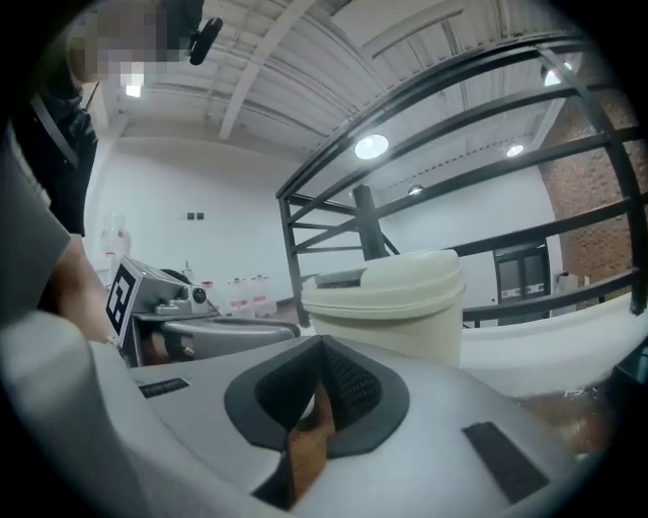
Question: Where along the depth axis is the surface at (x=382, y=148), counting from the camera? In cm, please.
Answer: The camera is 198.1 cm from the surface at (x=382, y=148).

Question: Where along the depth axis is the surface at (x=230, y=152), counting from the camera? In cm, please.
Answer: The camera is 215.9 cm from the surface at (x=230, y=152).

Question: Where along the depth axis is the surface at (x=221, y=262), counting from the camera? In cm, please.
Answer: The camera is 189.2 cm from the surface at (x=221, y=262).

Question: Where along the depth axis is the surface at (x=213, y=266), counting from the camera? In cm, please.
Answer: The camera is 181.4 cm from the surface at (x=213, y=266).

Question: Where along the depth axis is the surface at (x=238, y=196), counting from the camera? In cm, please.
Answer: The camera is 218.8 cm from the surface at (x=238, y=196).

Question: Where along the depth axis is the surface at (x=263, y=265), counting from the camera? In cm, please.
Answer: The camera is 228.1 cm from the surface at (x=263, y=265).

